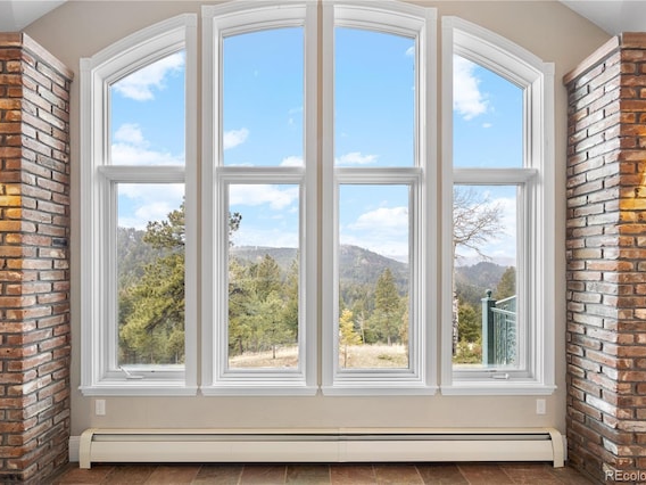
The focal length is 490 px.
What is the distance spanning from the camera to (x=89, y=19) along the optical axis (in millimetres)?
3182

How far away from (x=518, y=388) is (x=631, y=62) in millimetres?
2022

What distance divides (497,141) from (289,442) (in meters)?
2.40

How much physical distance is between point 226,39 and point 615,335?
298cm

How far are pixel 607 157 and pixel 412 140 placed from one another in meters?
1.15

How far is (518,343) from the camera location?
3.35m

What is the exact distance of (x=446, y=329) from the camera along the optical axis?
125 inches

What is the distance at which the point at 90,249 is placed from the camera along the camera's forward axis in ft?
10.3

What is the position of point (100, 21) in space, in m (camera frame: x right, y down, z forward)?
(-1.46, -1.45, 3.19)

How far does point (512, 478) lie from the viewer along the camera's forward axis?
292 cm

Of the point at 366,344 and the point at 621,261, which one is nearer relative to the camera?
the point at 621,261

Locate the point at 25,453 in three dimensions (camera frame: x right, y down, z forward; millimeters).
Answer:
(-1619, 1148, 2644)

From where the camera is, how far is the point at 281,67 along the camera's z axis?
3300 mm

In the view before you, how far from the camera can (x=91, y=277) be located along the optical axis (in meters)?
3.14

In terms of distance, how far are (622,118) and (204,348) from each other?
278 cm

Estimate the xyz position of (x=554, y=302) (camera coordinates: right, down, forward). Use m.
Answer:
(1.51, 0.39, 3.22)

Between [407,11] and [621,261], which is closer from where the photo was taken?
[621,261]

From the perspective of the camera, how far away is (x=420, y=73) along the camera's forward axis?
326cm

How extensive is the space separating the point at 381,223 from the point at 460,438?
57.2 inches

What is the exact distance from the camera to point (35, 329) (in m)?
2.75

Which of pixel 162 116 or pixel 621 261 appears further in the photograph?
pixel 162 116
